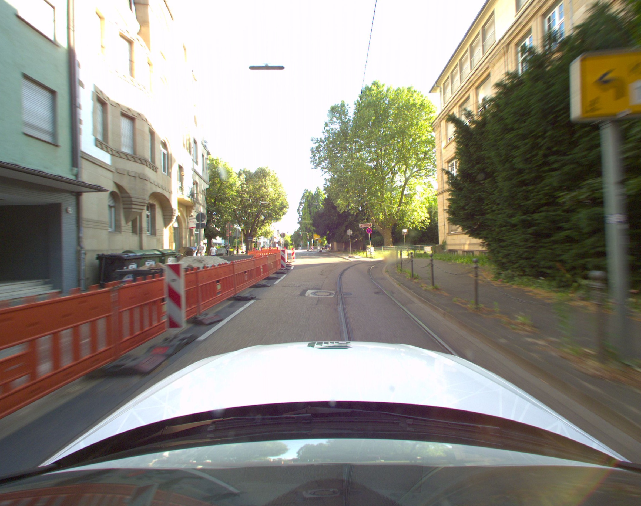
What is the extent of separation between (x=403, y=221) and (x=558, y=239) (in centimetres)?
3660

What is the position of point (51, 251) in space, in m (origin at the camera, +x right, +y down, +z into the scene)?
(-9.19, -0.07, 9.14)

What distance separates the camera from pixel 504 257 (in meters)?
8.13

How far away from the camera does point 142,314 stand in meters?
3.97

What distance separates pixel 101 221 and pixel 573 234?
15.5 m

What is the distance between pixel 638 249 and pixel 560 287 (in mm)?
1707

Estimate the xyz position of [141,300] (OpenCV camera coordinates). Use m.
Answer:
(-2.62, 0.68, 3.93)

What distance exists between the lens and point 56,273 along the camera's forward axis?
361 inches

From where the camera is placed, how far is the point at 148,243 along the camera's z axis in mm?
14859

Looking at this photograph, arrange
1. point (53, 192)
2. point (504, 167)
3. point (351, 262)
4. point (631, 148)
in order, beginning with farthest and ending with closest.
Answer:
point (351, 262)
point (53, 192)
point (504, 167)
point (631, 148)

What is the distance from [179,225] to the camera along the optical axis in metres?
21.0

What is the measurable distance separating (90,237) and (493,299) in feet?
45.1

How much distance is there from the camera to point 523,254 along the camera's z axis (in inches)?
270

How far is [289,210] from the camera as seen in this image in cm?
5643

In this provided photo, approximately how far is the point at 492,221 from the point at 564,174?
9.67 feet

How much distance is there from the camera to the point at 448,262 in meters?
16.4

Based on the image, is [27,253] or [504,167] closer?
[504,167]

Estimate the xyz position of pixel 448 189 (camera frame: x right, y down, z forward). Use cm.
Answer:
(488, -238, 977)

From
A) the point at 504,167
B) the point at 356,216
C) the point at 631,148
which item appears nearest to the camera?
the point at 631,148

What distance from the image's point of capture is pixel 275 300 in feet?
24.5

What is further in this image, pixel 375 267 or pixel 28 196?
pixel 375 267

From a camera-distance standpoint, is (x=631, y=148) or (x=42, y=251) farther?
(x=42, y=251)

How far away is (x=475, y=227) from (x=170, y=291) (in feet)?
32.7
